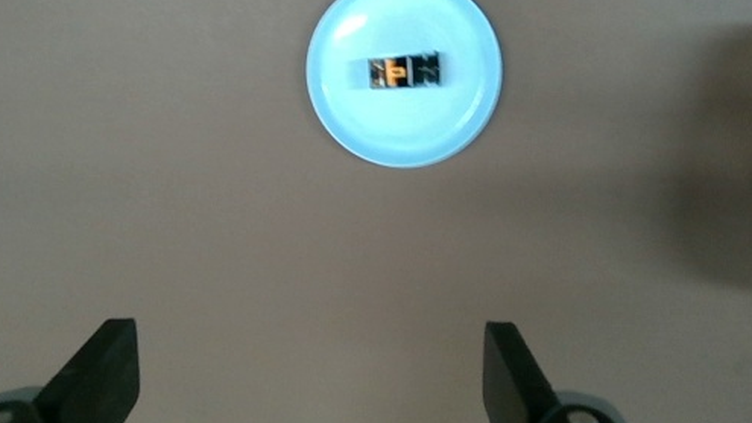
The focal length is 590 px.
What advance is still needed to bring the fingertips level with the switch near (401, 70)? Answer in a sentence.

The switch near (401, 70) lies ahead of the gripper tips, along the gripper axis, by 39 centimetres.

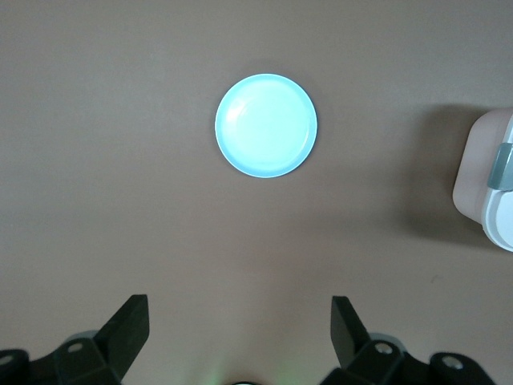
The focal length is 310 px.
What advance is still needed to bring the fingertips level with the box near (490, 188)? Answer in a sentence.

The box near (490, 188) lies ahead of the gripper tips, along the gripper axis, by 28 centimetres.

